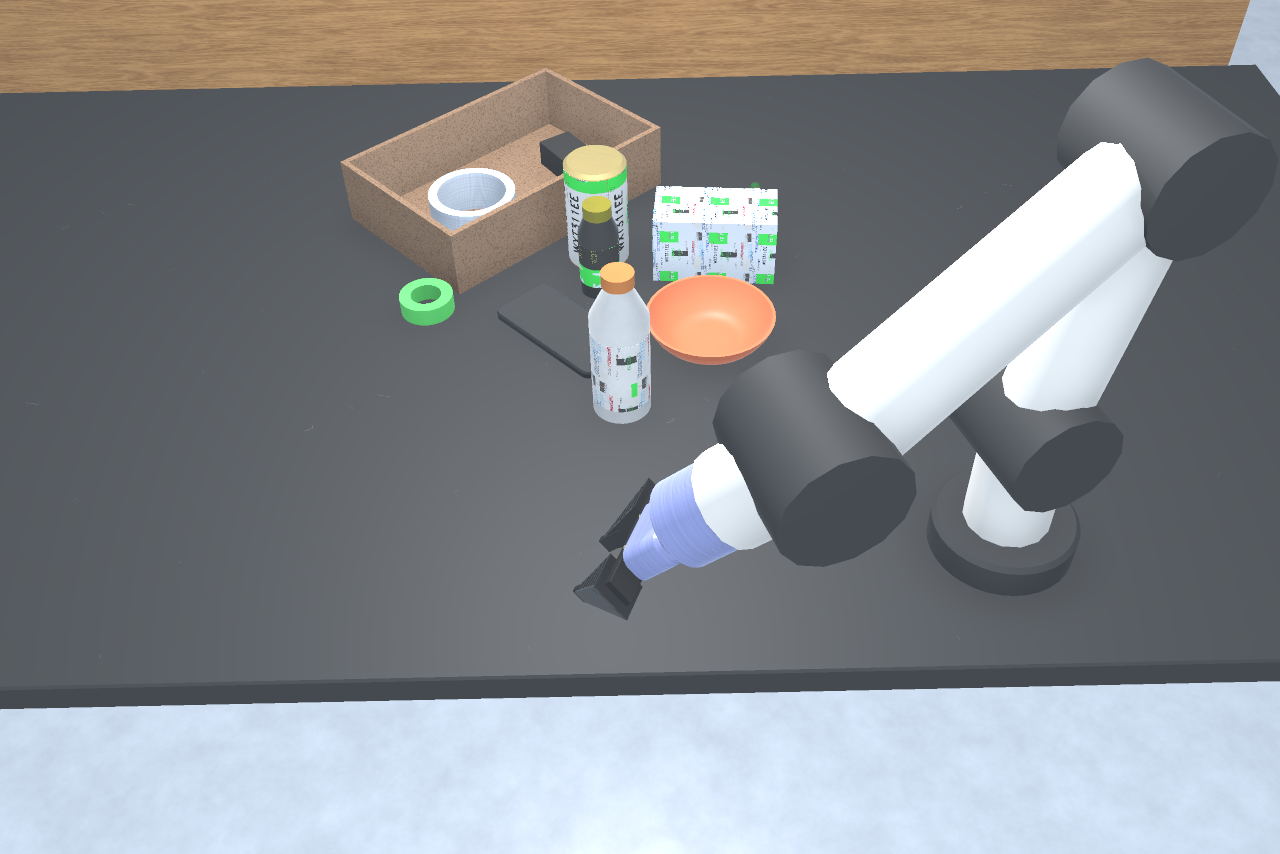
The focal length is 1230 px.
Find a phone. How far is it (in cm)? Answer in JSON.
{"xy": [552, 325], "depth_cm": 126.0}
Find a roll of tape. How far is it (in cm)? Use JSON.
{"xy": [428, 310], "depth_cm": 126.4}
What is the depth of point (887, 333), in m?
0.764
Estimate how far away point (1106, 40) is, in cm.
171.2
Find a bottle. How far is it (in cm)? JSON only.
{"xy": [596, 242], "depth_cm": 125.2}
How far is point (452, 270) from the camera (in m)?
1.296
